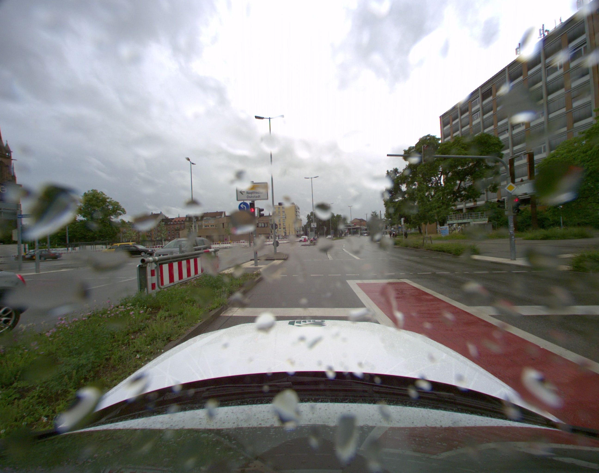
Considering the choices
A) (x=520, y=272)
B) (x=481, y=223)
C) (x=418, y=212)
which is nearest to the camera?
(x=520, y=272)

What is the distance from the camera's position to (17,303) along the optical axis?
3.81m

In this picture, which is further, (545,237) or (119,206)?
(119,206)

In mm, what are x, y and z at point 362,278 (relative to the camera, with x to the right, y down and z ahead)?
(2067, 1520, 7880)

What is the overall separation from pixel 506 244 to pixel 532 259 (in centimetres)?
936

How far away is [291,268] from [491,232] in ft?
98.7

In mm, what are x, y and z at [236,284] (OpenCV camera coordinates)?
(-2013, 1469, 6730)

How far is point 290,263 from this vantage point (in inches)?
526

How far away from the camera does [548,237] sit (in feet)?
66.3

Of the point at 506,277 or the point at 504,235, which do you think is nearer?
the point at 506,277

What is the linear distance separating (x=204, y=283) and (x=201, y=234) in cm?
5146

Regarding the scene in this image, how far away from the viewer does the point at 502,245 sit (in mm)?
18290

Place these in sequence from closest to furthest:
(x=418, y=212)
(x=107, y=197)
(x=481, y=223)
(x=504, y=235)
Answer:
(x=418, y=212) < (x=504, y=235) < (x=481, y=223) < (x=107, y=197)

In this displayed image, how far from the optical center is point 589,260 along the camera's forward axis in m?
7.73

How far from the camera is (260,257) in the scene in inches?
632

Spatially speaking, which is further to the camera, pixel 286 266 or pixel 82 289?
pixel 286 266

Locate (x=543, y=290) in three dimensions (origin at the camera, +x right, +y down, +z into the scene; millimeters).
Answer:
(6047, 1368, 5655)

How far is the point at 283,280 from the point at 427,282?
4.72 m

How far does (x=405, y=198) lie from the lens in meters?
45.6

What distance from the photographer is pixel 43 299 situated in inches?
166

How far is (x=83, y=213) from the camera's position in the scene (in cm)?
7141

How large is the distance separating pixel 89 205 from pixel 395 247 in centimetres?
9619

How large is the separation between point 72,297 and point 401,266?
1137 centimetres
